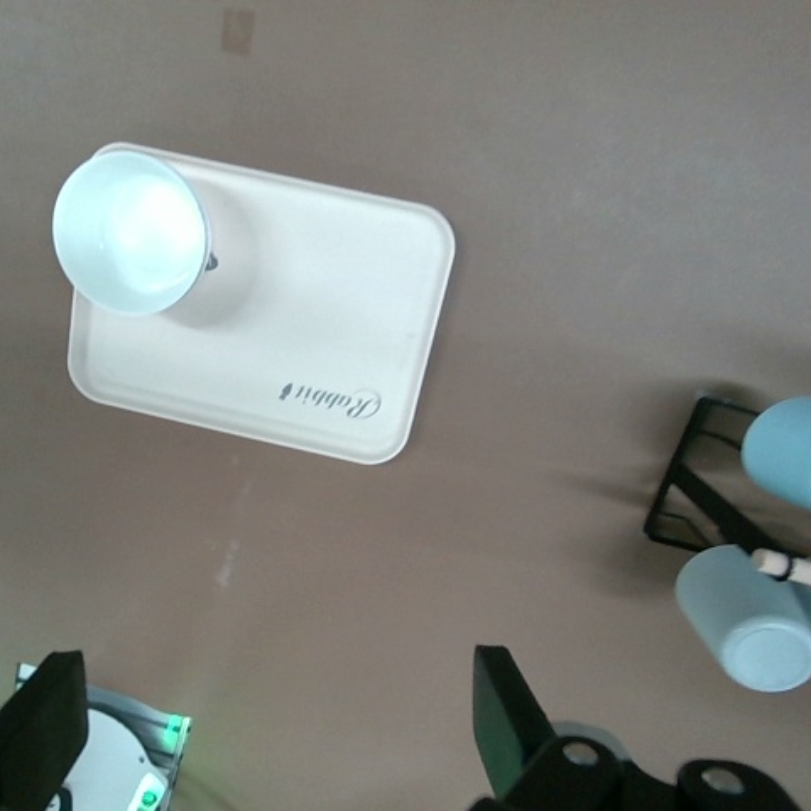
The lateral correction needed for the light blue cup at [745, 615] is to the right.
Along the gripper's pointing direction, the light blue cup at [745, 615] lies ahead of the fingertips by 248 millimeters.
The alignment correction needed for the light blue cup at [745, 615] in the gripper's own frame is 282 millimeters to the right and 91 millimeters down.
